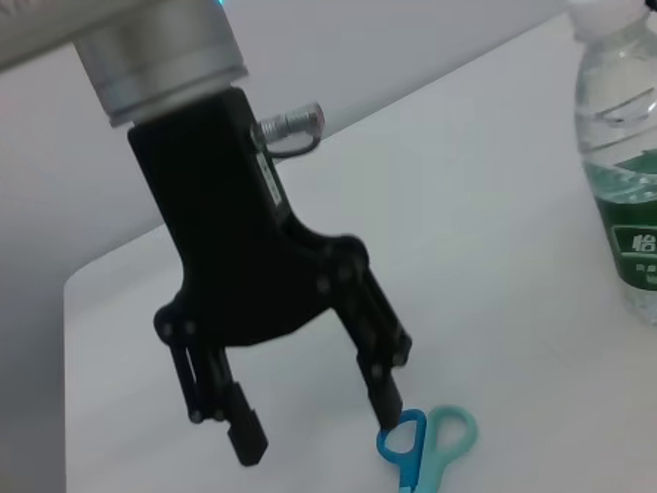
| the point at <129, 405> rearward offset from the point at <360, 421> (cm) | 11.6 |
| 3D distance between the point at <634, 120> and the point at <276, 372> (cm) | 27.8 |
| the point at <642, 486> z distance from camera (cm) | 38.3 |
